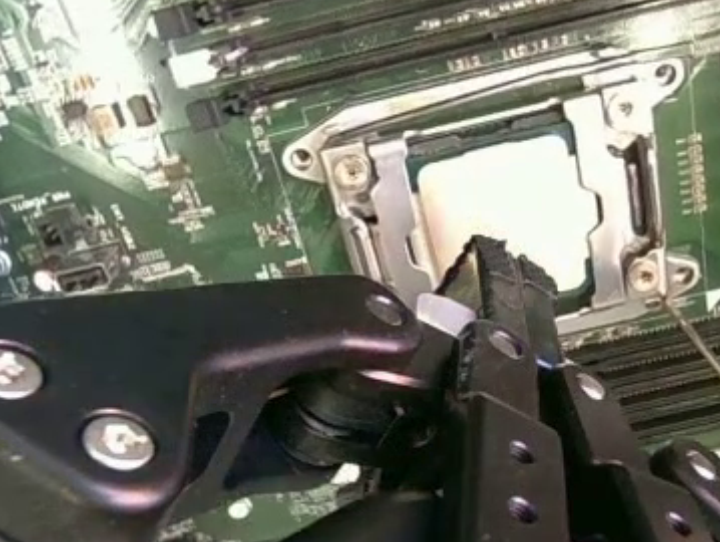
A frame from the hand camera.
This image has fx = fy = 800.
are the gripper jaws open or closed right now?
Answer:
Closed, or very nearly
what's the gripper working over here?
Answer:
It's over a computer motherboard, next to the processor socket.
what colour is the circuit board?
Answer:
Green
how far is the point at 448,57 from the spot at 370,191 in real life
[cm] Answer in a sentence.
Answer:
Taking depth into account, the spot at 370,191 and the point at 448,57 are 3.8 centimetres apart.
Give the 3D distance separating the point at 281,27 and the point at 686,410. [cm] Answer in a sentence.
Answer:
The direct distance between the point at 281,27 and the point at 686,410 works out to 15.8 centimetres.
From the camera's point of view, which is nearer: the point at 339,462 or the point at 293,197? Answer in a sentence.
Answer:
In the depth comparison of the point at 339,462 and the point at 293,197, the closer one is the point at 339,462.
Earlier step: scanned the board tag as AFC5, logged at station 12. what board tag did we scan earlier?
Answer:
The board tag scanned earlier was AFC5.
